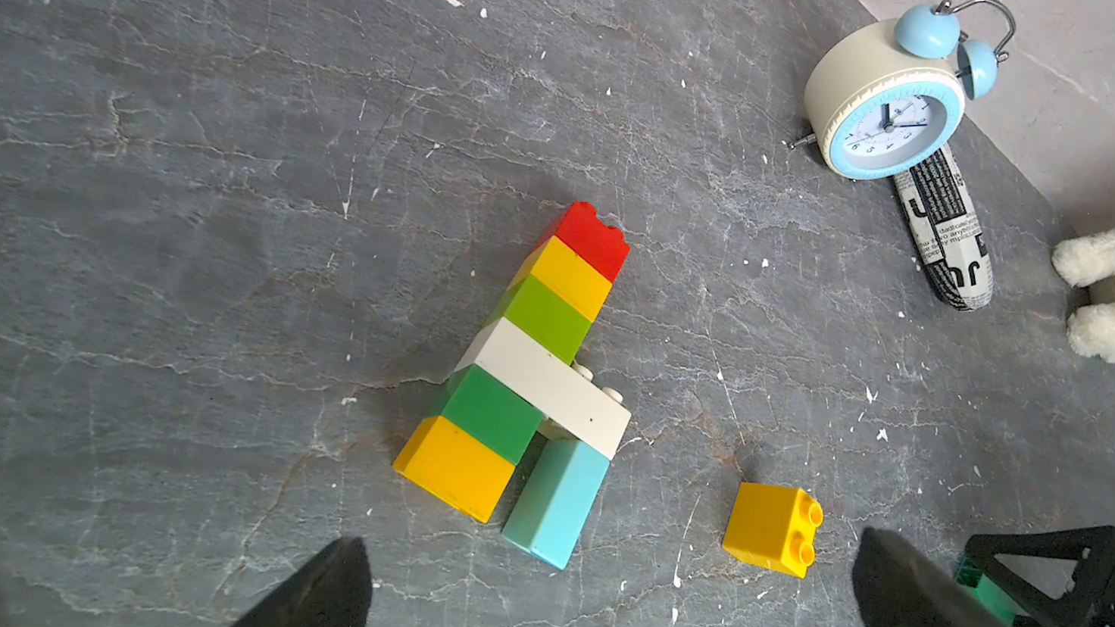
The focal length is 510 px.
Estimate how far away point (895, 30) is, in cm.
29.4
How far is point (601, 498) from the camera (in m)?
0.223
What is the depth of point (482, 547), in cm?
19.4
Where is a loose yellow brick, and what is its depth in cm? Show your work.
Location: (774, 528)
Edges: (732, 514), (815, 538)
Apparent size = √((815 − 732)² + (538 − 514)²) = 86 px
True size ≈ 3.9 cm
Depth = focal length × true size / apparent size = 510 × 3.9 / 86 = 23.1 cm
